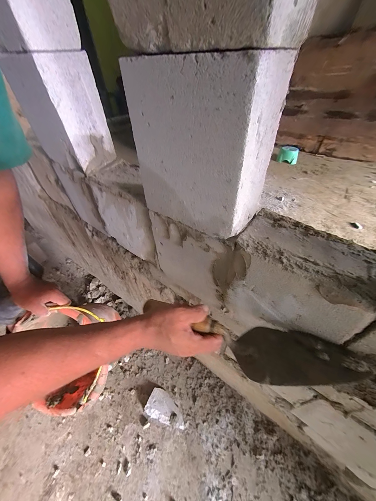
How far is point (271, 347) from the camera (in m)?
0.26
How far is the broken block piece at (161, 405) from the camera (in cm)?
68.9
